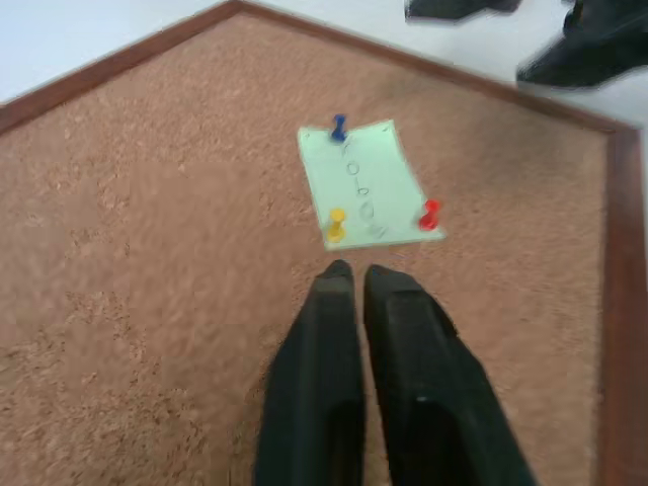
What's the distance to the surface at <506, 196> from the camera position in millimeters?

About 193 mm

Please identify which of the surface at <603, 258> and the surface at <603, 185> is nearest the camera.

The surface at <603, 258>

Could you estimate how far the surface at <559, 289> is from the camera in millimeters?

About 160 mm

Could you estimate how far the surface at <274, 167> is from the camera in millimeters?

About 188 mm

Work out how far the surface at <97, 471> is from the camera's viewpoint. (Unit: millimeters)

About 102 mm

